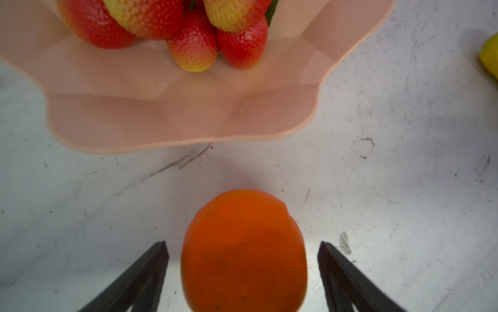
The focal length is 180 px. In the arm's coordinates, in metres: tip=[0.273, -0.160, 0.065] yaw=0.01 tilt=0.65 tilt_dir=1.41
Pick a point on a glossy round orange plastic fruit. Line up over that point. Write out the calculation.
Glossy round orange plastic fruit: pixel (244, 259)
Where the gripper would land: (244, 255)
Gap right in the picture: about -0.002 m
Gap up in the picture: about 0.003 m
Picture right, in the arm's axes = (cos(yaw), sin(yaw)) = (cos(0.01), sin(0.01)) = (1.000, 0.010)
Picture up, in the arm's axes = (-sin(yaw), cos(yaw)) = (-0.010, 1.000)
Move = gap right * picture right + gap up * picture up = -0.002 * (1.000, 0.010) + 0.003 * (-0.010, 1.000) = (-0.002, 0.003) m
New position = tip + move = (0.273, -0.160) + (-0.002, 0.003) = (0.271, -0.157) m
Length of the move = sqrt((-0.002)^2 + 0.003^2) = 0.004 m
Lined up already (within 0.02 m)? 0.004 < 0.02, so yes
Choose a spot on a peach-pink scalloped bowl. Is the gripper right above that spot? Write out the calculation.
Peach-pink scalloped bowl: pixel (175, 118)
Where the gripper would land: (244, 255)
Gap right in the picture: about -0.041 m
Gap up in the picture: about 0.072 m
Picture right, in the arm's axes = (cos(yaw), sin(yaw)) = (cos(0.01), sin(0.01)) = (1.000, 0.010)
Picture up, in the arm's axes = (-sin(yaw), cos(yaw)) = (-0.010, 1.000)
Move = gap right * picture right + gap up * picture up = -0.041 * (1.000, 0.010) + 0.072 * (-0.010, 1.000) = (-0.042, 0.072) m
New position = tip + move = (0.273, -0.160) + (-0.042, 0.072) = (0.231, -0.088) m
Length of the move = sqrt((-0.042)^2 + 0.072^2) = 0.083 m
Lined up (within 0.02 m)? 0.083 >= 0.02, so no
